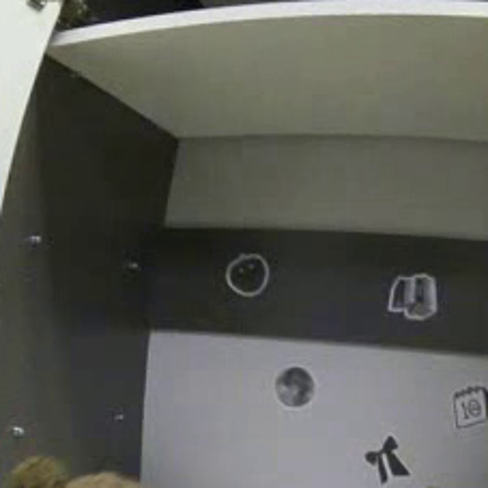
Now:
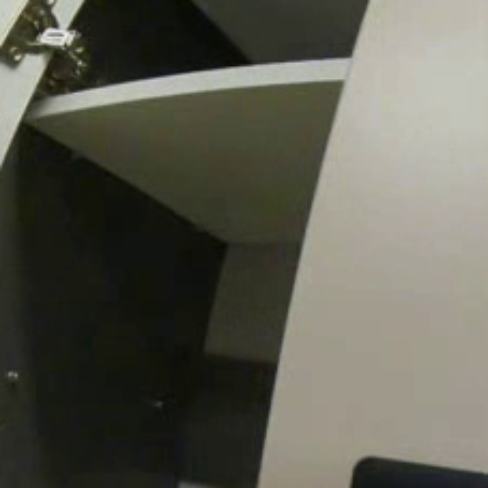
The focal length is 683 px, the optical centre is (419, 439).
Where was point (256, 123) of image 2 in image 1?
[226, 48]
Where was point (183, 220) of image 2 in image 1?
[150, 122]
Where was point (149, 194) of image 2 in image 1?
[126, 103]
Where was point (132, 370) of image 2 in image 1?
[115, 241]
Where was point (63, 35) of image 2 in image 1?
out of view
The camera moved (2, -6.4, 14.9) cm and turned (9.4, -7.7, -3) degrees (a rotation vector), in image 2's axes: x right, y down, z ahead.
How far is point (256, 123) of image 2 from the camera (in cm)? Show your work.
Match in image 1: (226, 48)
Lens distortion: too large to triangulate
Estimated depth: about 32.8 cm
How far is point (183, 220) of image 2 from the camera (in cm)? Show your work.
Match in image 1: (150, 122)
Lens distortion: too large to triangulate
Estimated depth: about 49.7 cm
